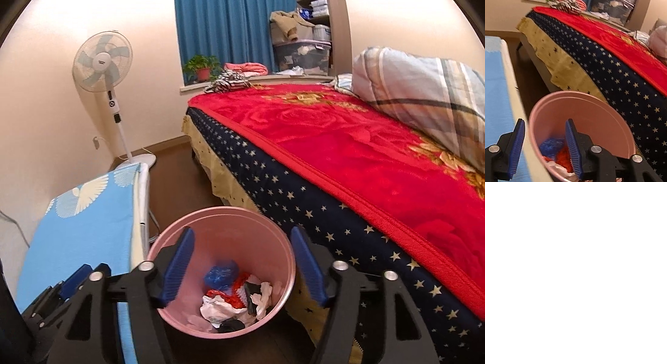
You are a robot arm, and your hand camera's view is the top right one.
- i need the depth for the bin at [591, 107]
- Approximately 39.5cm
- i need the depth for pixel [601, 76]
- Approximately 40.8cm
- i need the depth for pixel [516, 13]
- Approximately 127.1cm
- i need the depth for pixel [647, 22]
- Approximately 236.0cm
- i need the depth for pixel [527, 148]
- Approximately 20.1cm
- i need the depth for pixel [642, 28]
- Approximately 245.8cm
- what is distance of pixel [593, 63] to the camera
- Approximately 42.8cm
